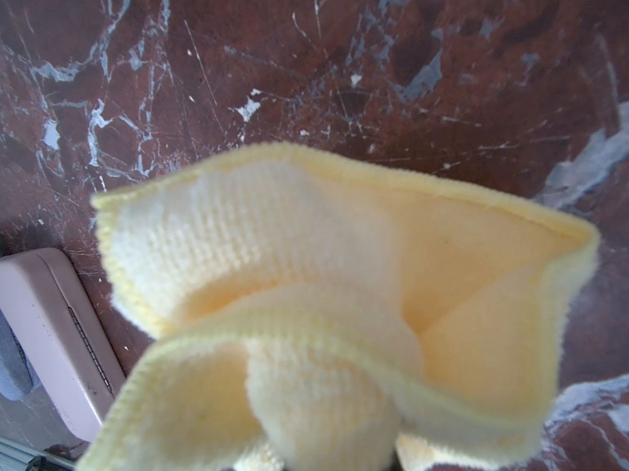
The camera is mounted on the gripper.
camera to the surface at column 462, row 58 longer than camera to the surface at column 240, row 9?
no
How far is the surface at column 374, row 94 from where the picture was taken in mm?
Roughly 108 mm.
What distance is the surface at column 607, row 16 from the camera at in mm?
The depth is 74 mm.
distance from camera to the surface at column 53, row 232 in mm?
About 245 mm from the camera.
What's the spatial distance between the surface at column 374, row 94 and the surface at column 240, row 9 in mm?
roughly 66 mm
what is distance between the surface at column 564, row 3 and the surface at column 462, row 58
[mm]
About 29 mm.
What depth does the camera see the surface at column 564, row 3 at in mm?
Its depth is about 77 mm.
